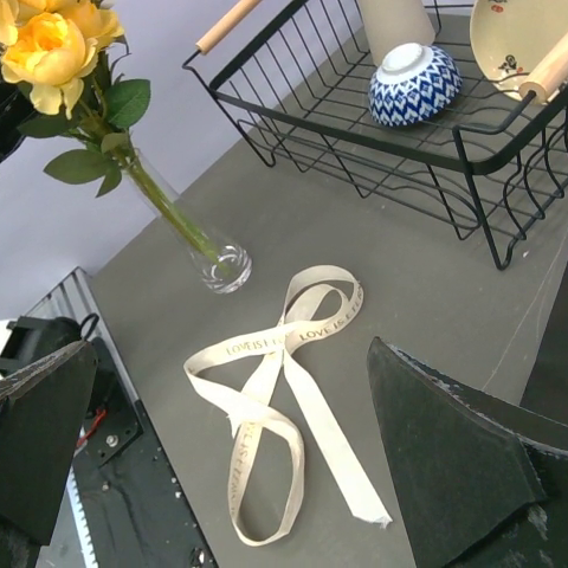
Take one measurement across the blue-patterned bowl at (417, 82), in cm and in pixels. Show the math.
Real size ≈ 9.5 cm
Edges: (393, 50), (427, 117)
Size in pixels = sqrt((427 - 393)^2 + (117 - 50)^2) = 75 px
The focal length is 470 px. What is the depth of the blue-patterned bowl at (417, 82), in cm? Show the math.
Depth = focal length * real size / size in pixels = 470 * 9.5 / 75 = 59.5 cm
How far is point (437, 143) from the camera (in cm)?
54.5
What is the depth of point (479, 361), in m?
0.396
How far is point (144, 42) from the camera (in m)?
0.708
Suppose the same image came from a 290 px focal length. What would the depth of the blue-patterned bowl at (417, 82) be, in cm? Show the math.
Depth = focal length * real size / size in pixels = 290 * 9.5 / 75 = 36.7 cm
